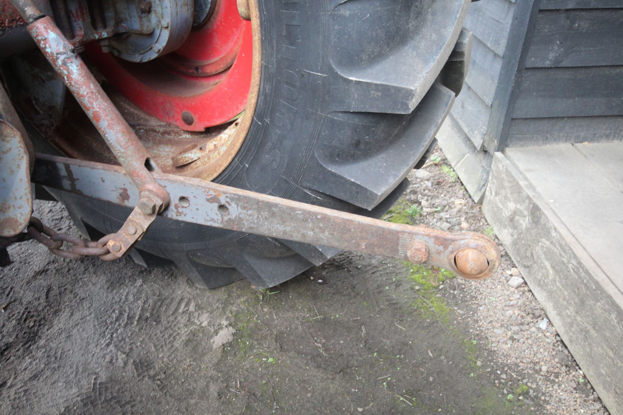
Comparing the point at x=597, y=94 with the metal chain, the object at greater depth is the point at x=597, y=94.
The z-distance from the camera to the rusty metal bracket seen at x=275, y=218 is 1.2 metres.
Judging by eye, the point at x=262, y=83 is 1.3 metres from the camera.
